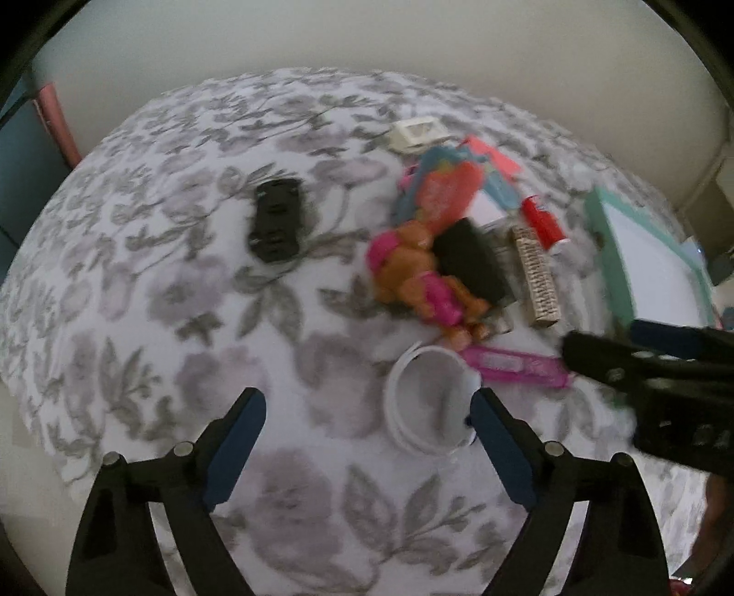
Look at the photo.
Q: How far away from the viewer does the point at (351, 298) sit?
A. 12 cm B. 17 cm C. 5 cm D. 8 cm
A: B.
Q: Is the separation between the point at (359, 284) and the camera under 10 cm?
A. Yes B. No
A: B.
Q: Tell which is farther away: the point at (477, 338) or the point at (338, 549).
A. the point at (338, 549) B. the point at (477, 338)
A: B.
